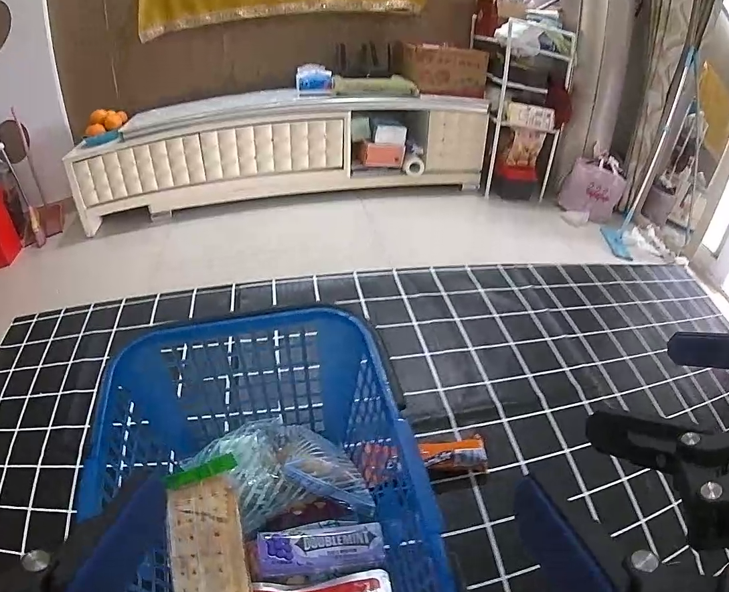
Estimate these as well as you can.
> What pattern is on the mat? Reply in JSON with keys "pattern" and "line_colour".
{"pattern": "grid", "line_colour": "white"}
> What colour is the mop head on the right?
Light blue
> 0.4 meters — is the purple Doublemint gum pack near (324,545) closer than that to the camera?
Yes.
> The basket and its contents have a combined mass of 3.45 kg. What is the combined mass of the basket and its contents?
The basket and its contents have a combined mass of 3.45 kg.
> How far does the camera sit from the blue plastic basket near (264,331)? Use a full sentence.
The estimated depth of the blue plastic basket near (264,331) from the camera is 0.264 meters.
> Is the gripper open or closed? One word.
Open
> How far from the camera would you say the cracker pack near (203,564) is? Use a full sentence.
Seen from the camera, the cracker pack near (203,564) lies at a depth of 0.193 meters.
